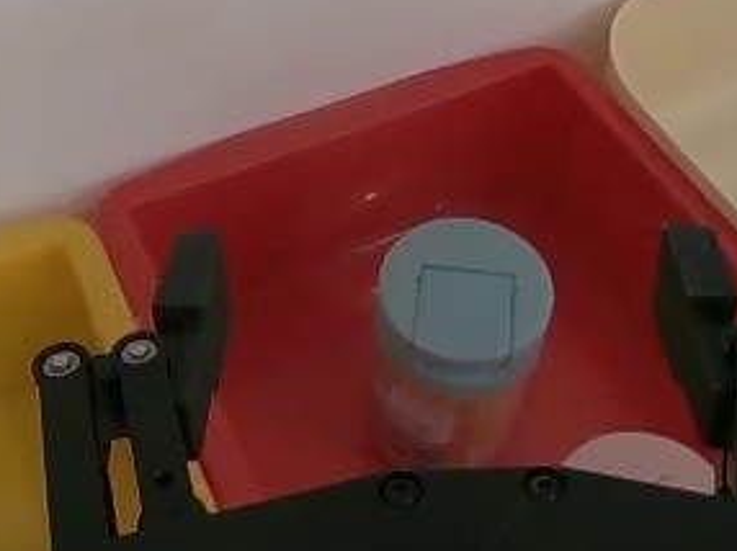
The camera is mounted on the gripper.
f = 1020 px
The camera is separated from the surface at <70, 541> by 13 cm.
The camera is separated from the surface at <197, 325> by 16 cm.
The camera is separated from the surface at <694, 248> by 16 cm.
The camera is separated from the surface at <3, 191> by 32 cm.
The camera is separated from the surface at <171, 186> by 33 cm.
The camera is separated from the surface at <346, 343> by 37 cm.
